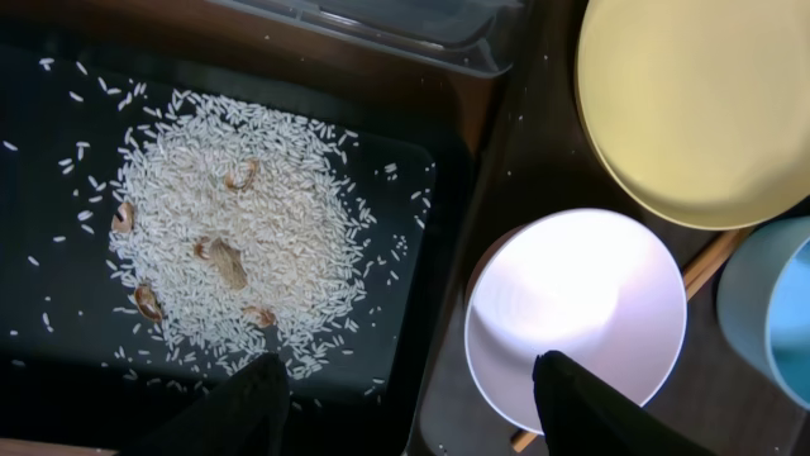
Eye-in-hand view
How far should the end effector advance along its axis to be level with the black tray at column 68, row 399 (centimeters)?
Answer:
8.6 cm more.
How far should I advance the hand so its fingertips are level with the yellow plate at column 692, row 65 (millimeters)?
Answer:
Around 191 mm forward.
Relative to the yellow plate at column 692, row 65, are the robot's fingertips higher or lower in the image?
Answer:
The robot's fingertips are lower in the image.
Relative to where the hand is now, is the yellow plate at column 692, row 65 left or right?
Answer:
Right, as far as I can tell.
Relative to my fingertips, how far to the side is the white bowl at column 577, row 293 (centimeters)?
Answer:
For the white bowl at column 577, row 293: 10.4 cm to the right.
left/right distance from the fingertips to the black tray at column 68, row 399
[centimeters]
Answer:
18.4 cm to the left, approximately.
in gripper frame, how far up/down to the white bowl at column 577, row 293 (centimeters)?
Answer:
The up/down move of the end effector in its own frame that lines it up with the white bowl at column 577, row 293 is 7.4 cm down.
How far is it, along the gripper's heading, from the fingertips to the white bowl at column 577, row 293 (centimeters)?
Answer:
About 13.8 cm along the axis.
